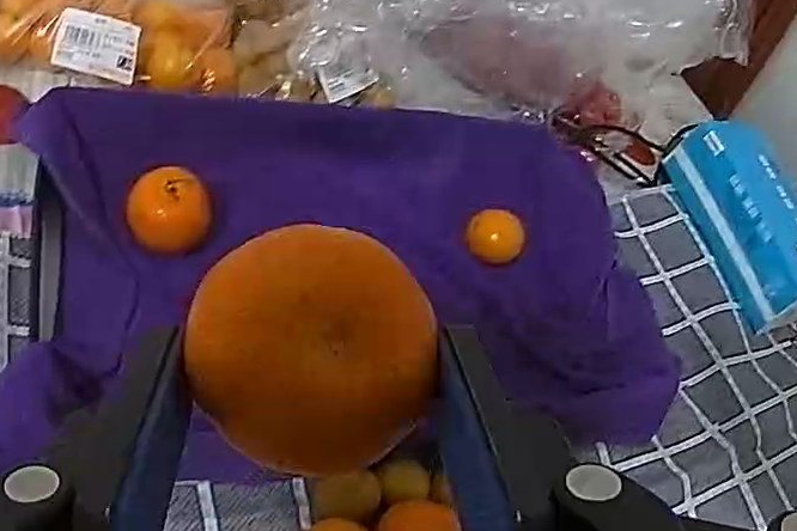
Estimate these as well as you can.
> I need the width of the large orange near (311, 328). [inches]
about 1.5 inches
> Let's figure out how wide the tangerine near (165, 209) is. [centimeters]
about 4.3 centimeters
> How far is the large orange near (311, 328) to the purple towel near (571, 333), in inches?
about 13.4 inches
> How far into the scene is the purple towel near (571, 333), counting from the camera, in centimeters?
about 39.9 centimeters
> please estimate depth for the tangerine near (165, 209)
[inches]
about 13.8 inches
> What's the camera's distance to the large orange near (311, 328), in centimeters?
about 10.5 centimeters
